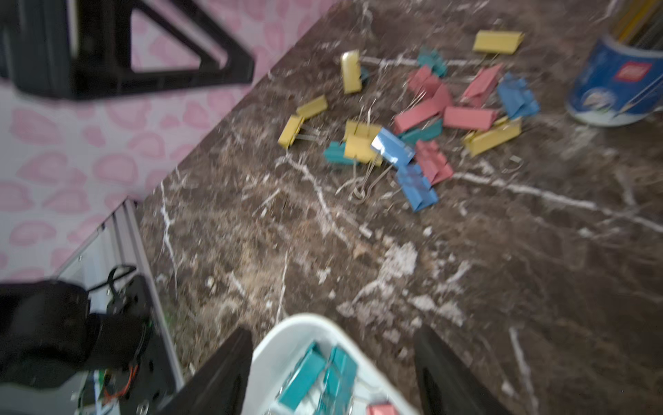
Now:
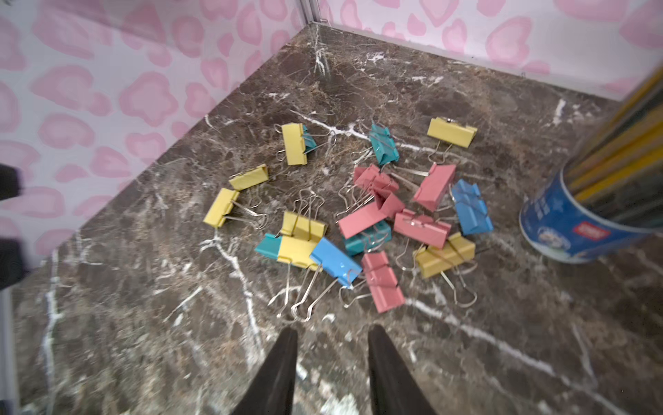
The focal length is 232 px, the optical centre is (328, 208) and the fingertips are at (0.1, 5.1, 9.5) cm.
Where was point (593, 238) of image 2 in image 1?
[636, 79]
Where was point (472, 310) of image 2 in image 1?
[518, 173]
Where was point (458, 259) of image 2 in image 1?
[504, 135]
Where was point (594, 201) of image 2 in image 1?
[633, 35]
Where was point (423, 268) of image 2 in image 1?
[472, 145]
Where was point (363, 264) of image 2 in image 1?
[416, 149]
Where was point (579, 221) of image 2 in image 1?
[621, 64]
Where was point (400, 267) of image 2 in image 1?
[450, 150]
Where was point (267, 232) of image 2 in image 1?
[331, 142]
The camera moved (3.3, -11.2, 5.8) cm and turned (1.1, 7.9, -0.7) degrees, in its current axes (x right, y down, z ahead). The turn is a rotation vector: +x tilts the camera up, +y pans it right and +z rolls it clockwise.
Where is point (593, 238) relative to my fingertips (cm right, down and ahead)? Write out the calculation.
Same point in image 1: (636, 79)
Lens distortion: small, but non-square pixels can throw off triangulation
Depth ≈ 16.8 cm
Right of the camera ≈ 19.2 cm
Down from the camera ≈ 2.0 cm
From the fingertips = (right, down, depth) - fingertips = (19.2, 2.0, 16.8) - (0.1, 5.1, 9.5) = (19.1, -3.1, 7.3) cm
Would closing now pinch that exact spot? no
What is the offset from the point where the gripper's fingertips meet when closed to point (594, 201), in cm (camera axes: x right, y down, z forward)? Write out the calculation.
Same point in image 1: (633, 35)
Lens distortion: small, but non-square pixels can throw off triangulation
Depth ≈ 15.3 cm
Right of the camera = (x - centre x) * depth / focal length = (594 - 328) * 15.3 / 232 = 17.5 cm
Down from the camera = (y - centre y) * depth / focal length = (201 - 208) * 15.3 / 232 = -0.5 cm
From the fingertips = (right, down, depth) - fingertips = (17.5, -0.5, 15.3) - (0.1, 5.1, 9.5) = (17.4, -5.6, 5.8) cm
Would closing now pinch that exact spot? no
